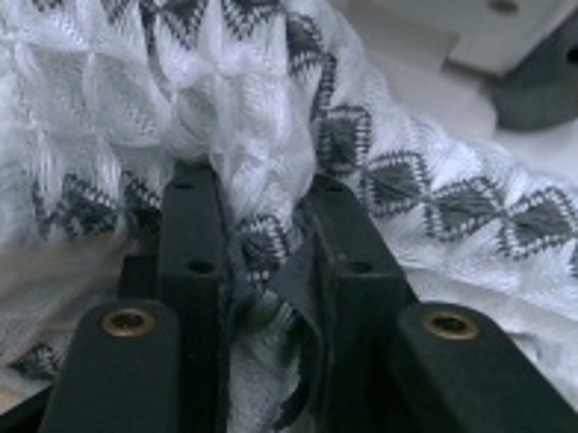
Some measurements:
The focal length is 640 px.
Prompt: Find the distance between the spot at pixel [216, 293] and the camera. Answer in a sentence.
Response: The camera depth at the spot at pixel [216, 293] is 2.8 in.

Prompt: Could you estimate how far the spot at pixel [113, 384] is from the camera? Answer in a sentence.
Response: Seen from the camera, the spot at pixel [113, 384] lies at a depth of 2.3 in.

Prompt: How far is the spot at pixel [263, 354] from me, looking through this camera? Answer in a sentence.
Response: Relative to the camera, the spot at pixel [263, 354] sits at a depth of 3.3 in.

Prompt: Camera-to-spot at pixel [204, 192] range? Answer in a sentence.
Response: The estimated depth of the spot at pixel [204, 192] from the camera is 3.4 in.

Prompt: How far away does the spot at pixel [10, 222] sit from the point where this was shot? Answer in a sentence.
Response: The range from the camera to the spot at pixel [10, 222] is 3.0 in.

